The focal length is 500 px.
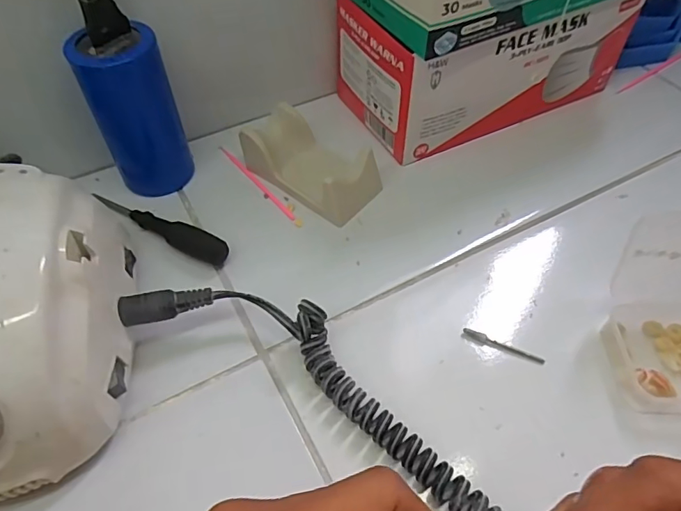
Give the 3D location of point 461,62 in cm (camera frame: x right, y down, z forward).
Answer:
(7.6, -12.2, 31.5)

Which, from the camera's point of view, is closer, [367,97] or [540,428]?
[540,428]

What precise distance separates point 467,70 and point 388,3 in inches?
2.65

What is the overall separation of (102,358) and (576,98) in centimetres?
38.4

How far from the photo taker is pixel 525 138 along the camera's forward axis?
1.304 ft

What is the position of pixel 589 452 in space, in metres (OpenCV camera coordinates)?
(0.119, 0.094, 0.239)

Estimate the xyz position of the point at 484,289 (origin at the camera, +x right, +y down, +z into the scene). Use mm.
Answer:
(86, 21, 298)

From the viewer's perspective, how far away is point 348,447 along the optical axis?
0.799 ft

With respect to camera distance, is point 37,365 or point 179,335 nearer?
point 37,365

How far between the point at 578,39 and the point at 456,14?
12.7cm

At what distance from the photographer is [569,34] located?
13.35 inches

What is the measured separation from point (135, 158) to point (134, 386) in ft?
0.489

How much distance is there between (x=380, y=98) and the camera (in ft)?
1.131

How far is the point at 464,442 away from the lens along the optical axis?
241 mm

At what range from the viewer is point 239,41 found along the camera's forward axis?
1.379 ft

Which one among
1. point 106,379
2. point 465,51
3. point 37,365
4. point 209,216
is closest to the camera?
point 37,365

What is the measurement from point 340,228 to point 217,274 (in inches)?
3.32

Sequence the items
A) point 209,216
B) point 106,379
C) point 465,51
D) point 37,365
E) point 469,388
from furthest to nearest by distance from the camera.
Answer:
point 209,216 → point 465,51 → point 469,388 → point 106,379 → point 37,365

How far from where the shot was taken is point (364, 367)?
261mm

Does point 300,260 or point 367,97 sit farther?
point 367,97

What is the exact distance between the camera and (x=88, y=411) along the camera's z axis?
22.2 centimetres

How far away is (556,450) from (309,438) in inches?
4.72

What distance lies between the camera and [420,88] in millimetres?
315
